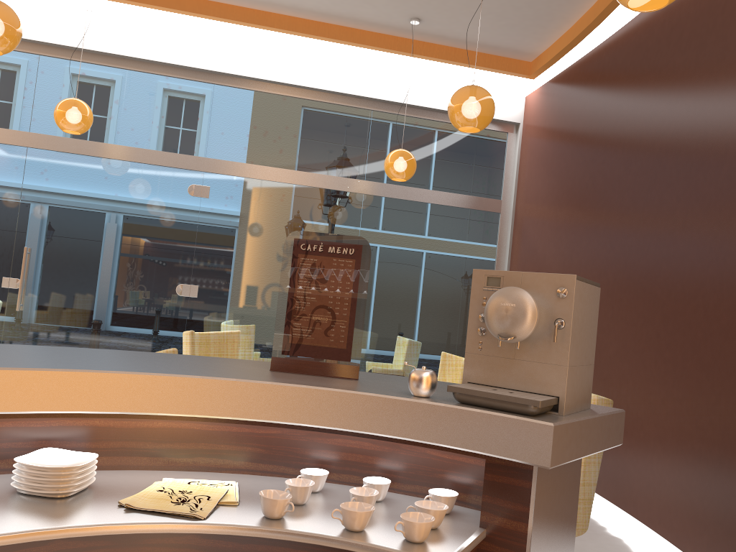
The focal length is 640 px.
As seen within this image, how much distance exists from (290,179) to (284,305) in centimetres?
484

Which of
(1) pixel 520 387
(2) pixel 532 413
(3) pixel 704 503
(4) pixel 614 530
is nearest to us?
(2) pixel 532 413

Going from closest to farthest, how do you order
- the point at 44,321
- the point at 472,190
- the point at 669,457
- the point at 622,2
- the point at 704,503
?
1. the point at 622,2
2. the point at 704,503
3. the point at 669,457
4. the point at 44,321
5. the point at 472,190

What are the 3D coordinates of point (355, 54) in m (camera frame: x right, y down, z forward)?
(-0.13, -2.27, 6.54)

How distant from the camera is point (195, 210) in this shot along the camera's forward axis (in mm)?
6354

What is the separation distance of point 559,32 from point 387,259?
272 cm

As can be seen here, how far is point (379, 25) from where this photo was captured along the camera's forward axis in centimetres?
608

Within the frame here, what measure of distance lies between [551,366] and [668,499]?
116 inches

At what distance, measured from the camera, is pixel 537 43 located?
241 inches

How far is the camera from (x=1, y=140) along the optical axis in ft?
19.7

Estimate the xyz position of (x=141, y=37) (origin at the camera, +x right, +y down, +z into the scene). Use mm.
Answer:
(-2204, -2330, 6213)

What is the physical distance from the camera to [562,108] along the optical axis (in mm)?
6124

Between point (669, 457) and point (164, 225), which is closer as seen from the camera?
point (669, 457)

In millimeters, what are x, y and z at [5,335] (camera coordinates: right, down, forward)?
(-3398, 556, 5974)

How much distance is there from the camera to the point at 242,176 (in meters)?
6.45

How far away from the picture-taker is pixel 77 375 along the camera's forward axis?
4.78ft

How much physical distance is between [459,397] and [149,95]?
571cm

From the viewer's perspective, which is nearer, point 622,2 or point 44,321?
point 622,2

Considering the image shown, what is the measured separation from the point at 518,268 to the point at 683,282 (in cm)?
275

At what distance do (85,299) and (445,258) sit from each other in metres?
3.65

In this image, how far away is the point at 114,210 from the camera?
620 cm

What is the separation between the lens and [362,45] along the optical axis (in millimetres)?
6230

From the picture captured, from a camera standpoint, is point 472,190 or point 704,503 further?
point 472,190
